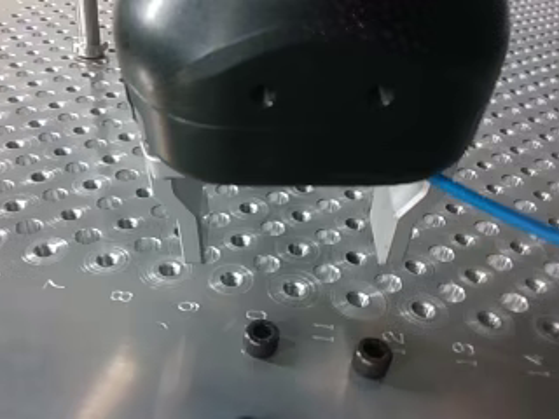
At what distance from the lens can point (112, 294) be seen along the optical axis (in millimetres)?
155

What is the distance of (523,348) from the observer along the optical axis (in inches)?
6.22

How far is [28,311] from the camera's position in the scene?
0.14 meters

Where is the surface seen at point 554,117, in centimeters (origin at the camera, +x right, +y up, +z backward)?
(15.3, 5.1, -30.6)

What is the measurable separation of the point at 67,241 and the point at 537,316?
0.498ft

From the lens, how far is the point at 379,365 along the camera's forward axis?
0.14 metres

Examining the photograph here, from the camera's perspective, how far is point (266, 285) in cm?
16.6

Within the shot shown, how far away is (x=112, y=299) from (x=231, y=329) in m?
0.04

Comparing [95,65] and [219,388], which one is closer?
[219,388]

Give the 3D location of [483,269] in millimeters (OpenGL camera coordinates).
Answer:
(70, -21, -186)

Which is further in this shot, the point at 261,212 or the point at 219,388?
the point at 261,212

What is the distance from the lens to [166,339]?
0.14 metres

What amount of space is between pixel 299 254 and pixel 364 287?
0.03m

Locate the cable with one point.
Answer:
(523, 224)

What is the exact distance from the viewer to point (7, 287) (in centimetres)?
15.2

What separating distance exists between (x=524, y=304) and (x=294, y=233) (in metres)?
0.08

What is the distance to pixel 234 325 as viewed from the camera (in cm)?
15.1

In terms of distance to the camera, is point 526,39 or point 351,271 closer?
point 351,271
